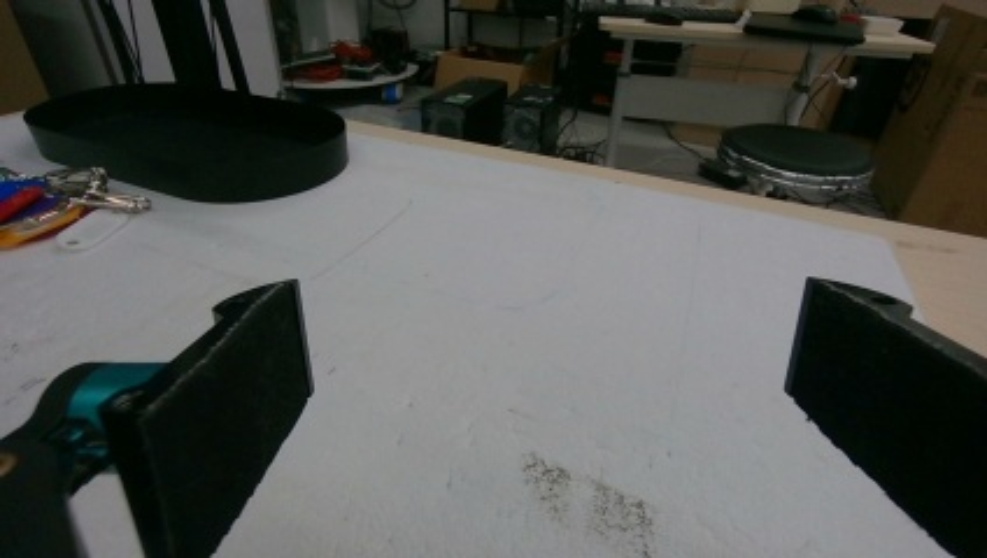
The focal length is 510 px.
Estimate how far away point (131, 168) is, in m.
0.376
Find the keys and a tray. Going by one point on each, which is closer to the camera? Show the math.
Keys: at (57, 198), depth ≈ 34.2 cm
Tray: at (187, 140), depth ≈ 47.1 cm
Comparison: 34.2 < 47.1
Answer: keys
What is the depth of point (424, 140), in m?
0.522
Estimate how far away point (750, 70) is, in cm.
223.6
